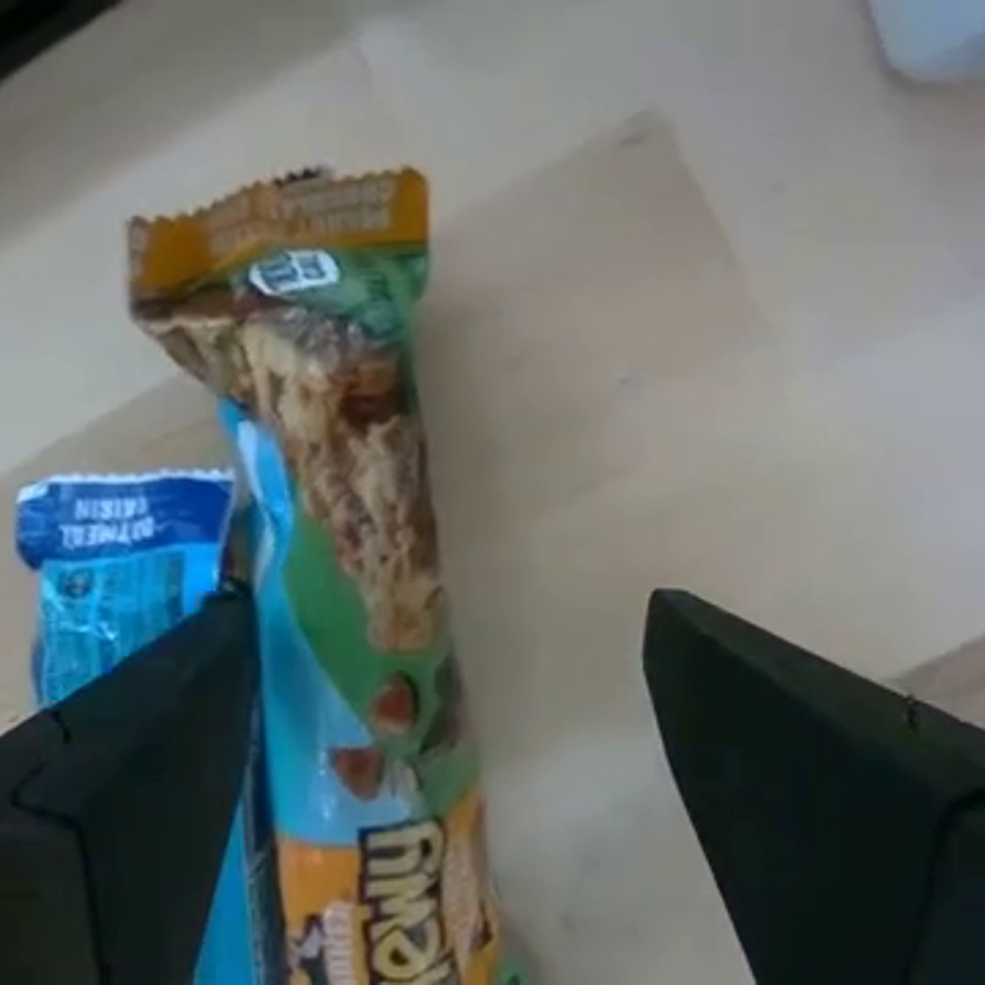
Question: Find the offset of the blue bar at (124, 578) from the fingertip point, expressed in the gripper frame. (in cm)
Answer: left 4.6 centimetres, then up 0.2 centimetres, then forward 1.3 centimetres

